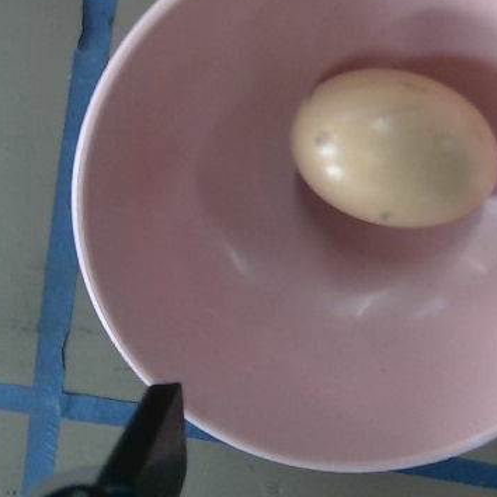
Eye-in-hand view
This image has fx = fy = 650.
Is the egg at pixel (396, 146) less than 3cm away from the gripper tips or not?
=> no
